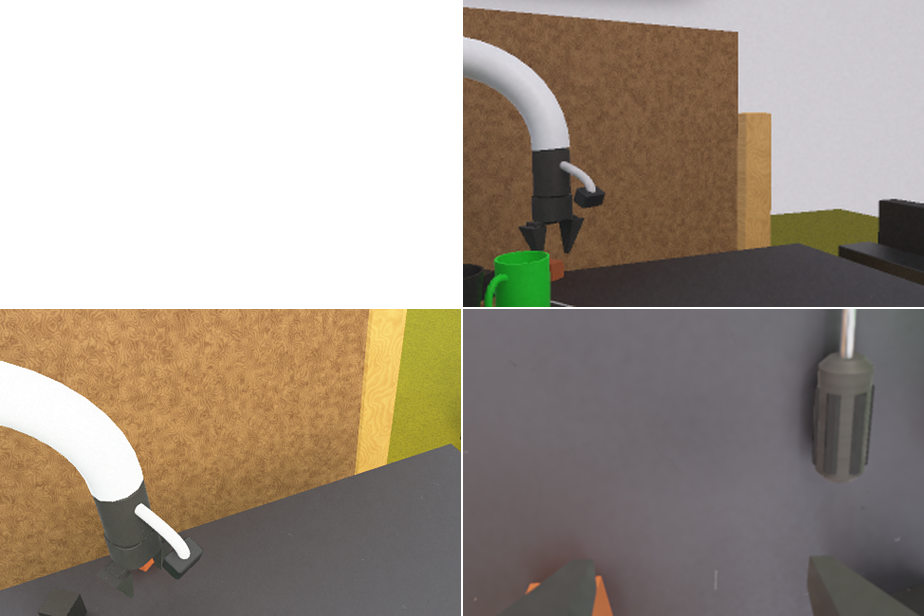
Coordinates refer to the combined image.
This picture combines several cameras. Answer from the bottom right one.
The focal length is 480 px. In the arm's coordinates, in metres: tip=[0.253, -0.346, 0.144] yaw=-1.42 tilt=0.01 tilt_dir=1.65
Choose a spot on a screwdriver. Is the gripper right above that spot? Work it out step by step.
Screwdriver: at (843, 389)
Going straight down, the gripper lands at: (700, 455)
Gap right in the image ≈ 0.045 m
Gap up in the image ≈ 0.031 m
Image right, in the arm's axes = (cos(yaw), sin(yaw)) = (cos(-1.42), sin(-1.42)) = (0.150, -0.989)
Image up, in the arm's axes = (-sin(yaw), cos(yaw)) = (0.989, 0.150)
Move = gap right · image right + gap up · image up = 0.045 · (0.150, -0.989) + 0.031 · (0.989, 0.150) = (0.037, -0.040) m
Goal = tip + move = (0.253, -0.346) + (0.037, -0.040) = (0.290, -0.386) m
Distance to move = √(0.037² + (-0.040)²) = 0.054 m
Lined up (within 0.02 m)? 0.054 ≥ 0.02, so no
